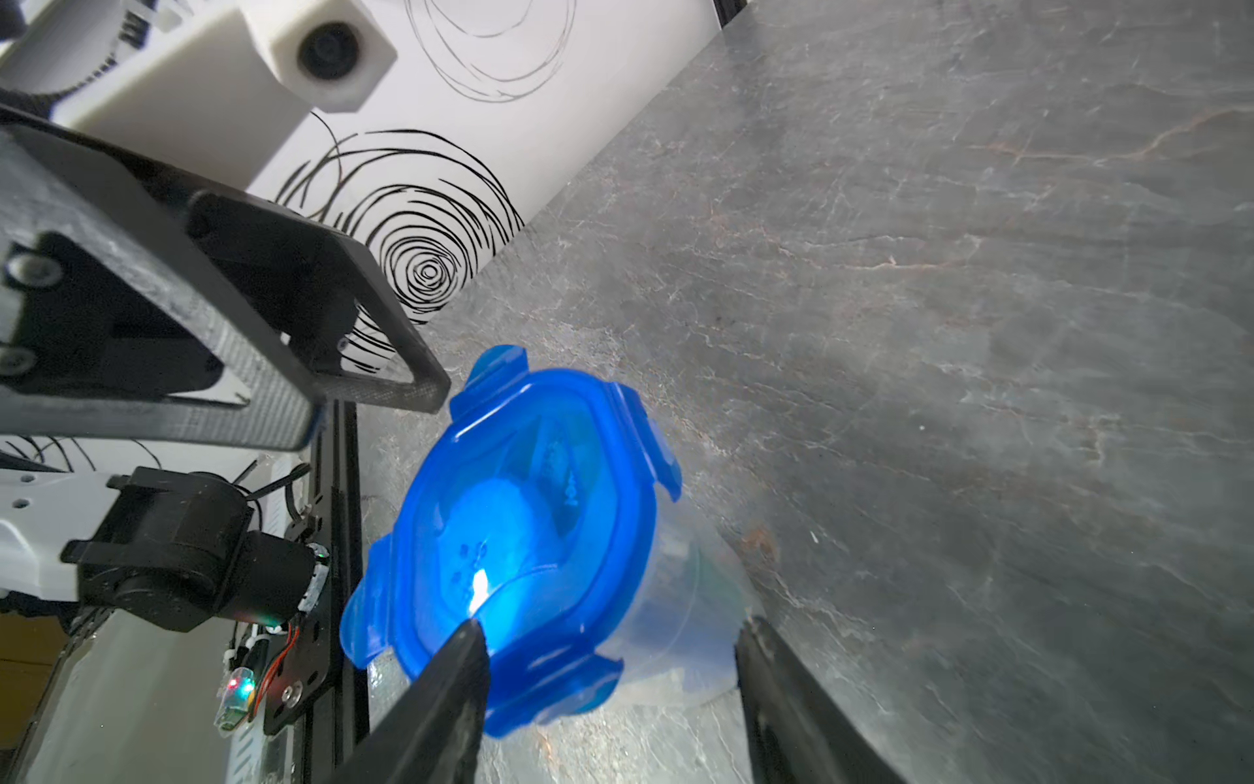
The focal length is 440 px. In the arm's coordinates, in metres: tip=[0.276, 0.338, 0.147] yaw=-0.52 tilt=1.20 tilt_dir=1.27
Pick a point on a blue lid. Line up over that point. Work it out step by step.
Blue lid: at (520, 540)
Going straight down, the gripper lands at: (621, 642)
Error right in the picture ≈ -0.027 m
Error up in the picture ≈ 0.024 m
Picture right, in the arm's axes = (cos(yaw), sin(yaw)) = (cos(-0.52), sin(-0.52)) = (0.868, -0.497)
Picture up, in the arm's axes = (-sin(yaw), cos(yaw)) = (0.497, 0.868)
Move = error right × picture right + error up × picture up = -0.027 × (0.868, -0.497) + 0.024 × (0.497, 0.868) = (-0.012, 0.034) m
New position = tip + move = (0.276, 0.338) + (-0.012, 0.034) = (0.264, 0.372) m
Distance to move = √((-0.012)² + 0.034²) = 0.036 m
Already lined up (within 0.02 m)? 0.036 ≥ 0.02, so no
